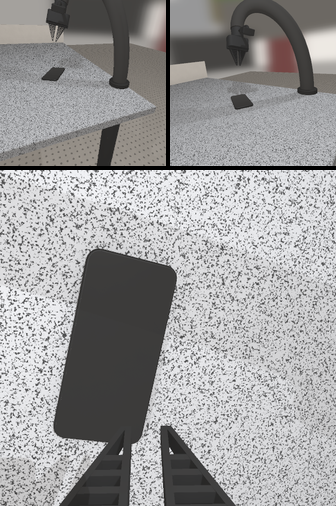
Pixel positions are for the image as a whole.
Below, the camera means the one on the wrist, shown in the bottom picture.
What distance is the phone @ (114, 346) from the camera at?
approximately 274 mm
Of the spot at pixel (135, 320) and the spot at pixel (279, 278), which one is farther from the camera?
the spot at pixel (279, 278)
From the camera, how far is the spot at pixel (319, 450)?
approximately 363 mm
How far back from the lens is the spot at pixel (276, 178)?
approximately 302 mm
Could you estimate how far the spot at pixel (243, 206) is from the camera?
approximately 297 mm
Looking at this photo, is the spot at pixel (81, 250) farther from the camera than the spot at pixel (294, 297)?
no
